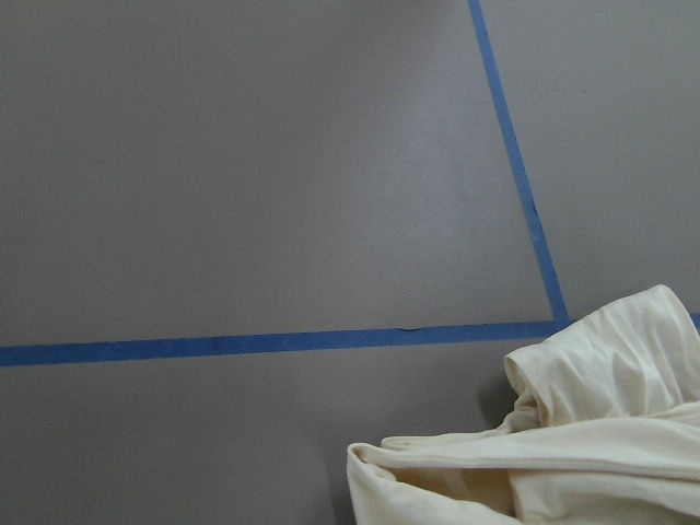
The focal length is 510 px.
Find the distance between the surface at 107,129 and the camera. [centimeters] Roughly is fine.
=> 31 cm
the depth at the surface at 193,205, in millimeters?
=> 297 mm
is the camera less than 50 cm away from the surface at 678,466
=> yes
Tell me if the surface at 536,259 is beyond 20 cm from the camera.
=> yes
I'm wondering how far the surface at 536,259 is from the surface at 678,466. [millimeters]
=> 134 mm
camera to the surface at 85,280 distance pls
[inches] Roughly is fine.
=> 11 in
